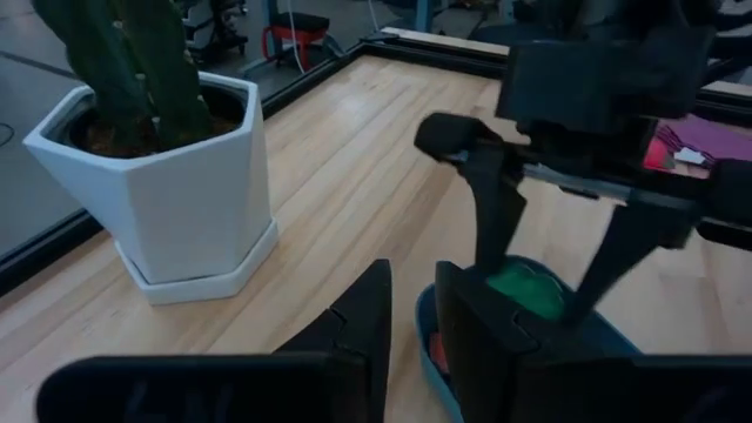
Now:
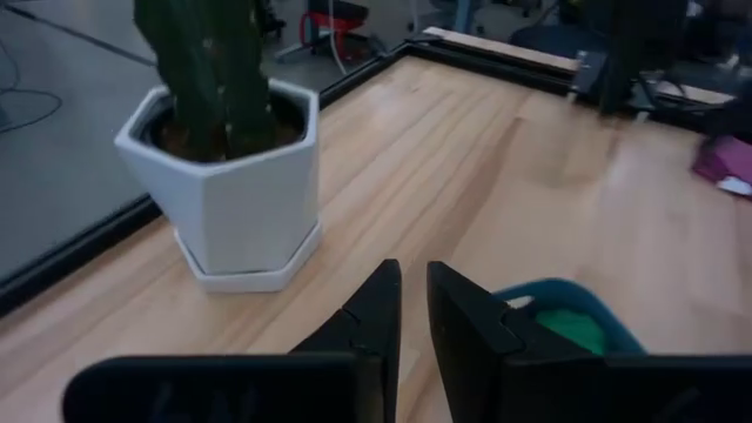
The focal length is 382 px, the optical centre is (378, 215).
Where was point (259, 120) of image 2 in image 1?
[189, 110]
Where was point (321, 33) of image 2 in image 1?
[284, 46]
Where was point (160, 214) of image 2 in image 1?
[100, 228]
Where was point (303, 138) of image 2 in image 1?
[240, 125]
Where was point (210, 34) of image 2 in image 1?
[124, 17]
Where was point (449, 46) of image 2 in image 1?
[405, 43]
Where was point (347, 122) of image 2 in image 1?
[303, 122]
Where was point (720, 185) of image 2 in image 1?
[676, 156]
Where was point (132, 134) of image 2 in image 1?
[46, 133]
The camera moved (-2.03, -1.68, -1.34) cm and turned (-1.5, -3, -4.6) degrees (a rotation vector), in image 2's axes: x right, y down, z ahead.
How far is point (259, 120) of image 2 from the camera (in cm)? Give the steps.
In image 1: (189, 110)
Lens distortion: small
Corrected for the turn = (189, 110) rotated by (1.5, 3, 4.6) degrees = (221, 88)
Disparity in x = 221 - 259 = -38 px
Pixels from centre = 221 - 378 = -157 px
Depth = (focal length * move right - pixels from centre * move ahead) / disparity = (382 * (-2.03) - (-157) * (-1.34)) / (-38) = (-775.46 - 210.38) / (-38) = -985.84 / (-38) = 25.9 cm
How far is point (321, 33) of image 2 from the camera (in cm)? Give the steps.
In image 1: (284, 46)
Lens distortion: small
Corrected for the turn = (284, 46) rotated by (1.5, 3, 4.6) degrees = (318, 30)
Disparity in x = 318 - 321 = -3 px, too small to triangulate
Estimated depth ≈ 280.8 cm
